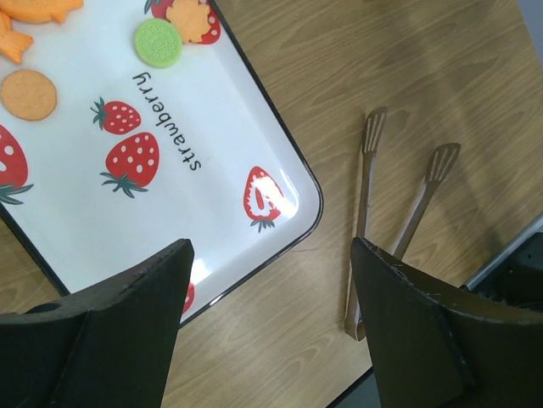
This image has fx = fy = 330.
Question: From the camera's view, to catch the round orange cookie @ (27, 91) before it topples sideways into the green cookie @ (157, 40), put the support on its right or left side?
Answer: Right.

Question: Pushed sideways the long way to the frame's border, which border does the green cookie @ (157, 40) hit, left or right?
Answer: Right.

